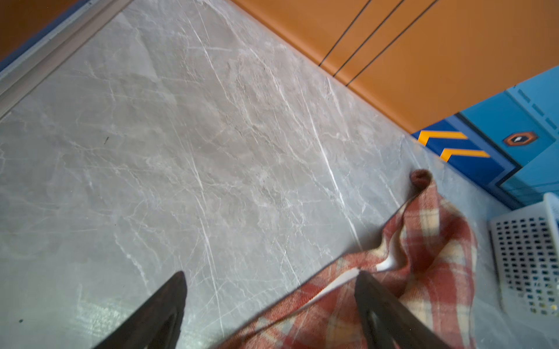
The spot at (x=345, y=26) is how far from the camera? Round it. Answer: 34 centimetres
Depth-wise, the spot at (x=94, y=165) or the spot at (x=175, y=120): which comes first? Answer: the spot at (x=94, y=165)
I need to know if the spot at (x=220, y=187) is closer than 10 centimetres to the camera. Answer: no
